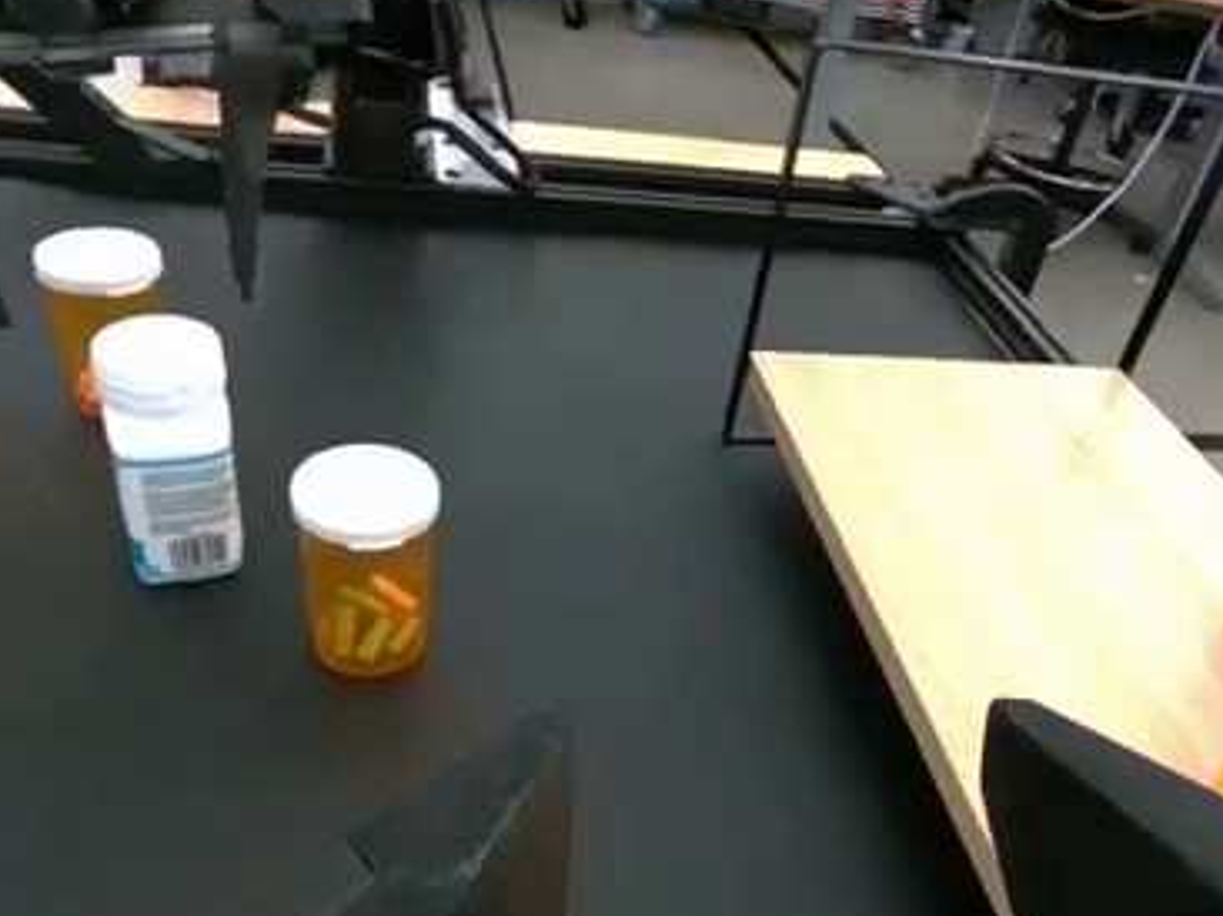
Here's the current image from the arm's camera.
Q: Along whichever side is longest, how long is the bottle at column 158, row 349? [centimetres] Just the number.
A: 9.0
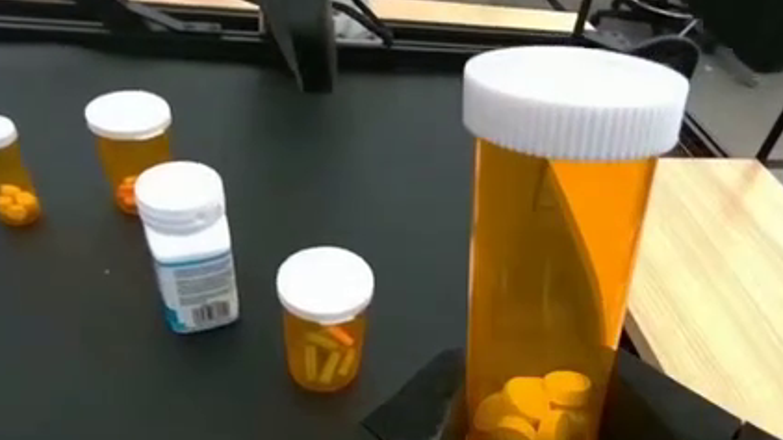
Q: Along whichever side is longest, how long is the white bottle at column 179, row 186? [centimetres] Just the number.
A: 8.9
